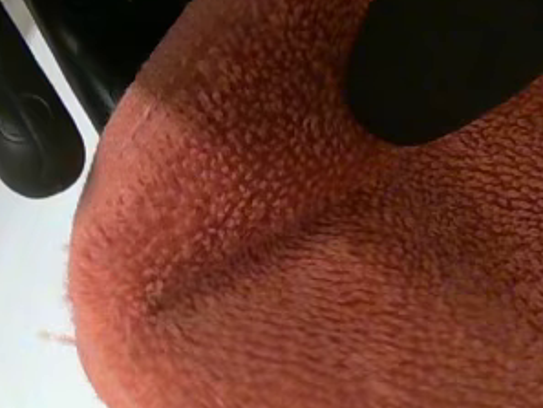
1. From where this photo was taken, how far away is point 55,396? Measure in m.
0.381
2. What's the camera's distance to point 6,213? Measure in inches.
20.8
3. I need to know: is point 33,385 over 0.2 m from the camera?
Yes.
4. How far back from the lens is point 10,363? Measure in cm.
43.7
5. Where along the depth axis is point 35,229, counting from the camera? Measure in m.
0.468
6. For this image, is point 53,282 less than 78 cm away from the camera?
Yes.
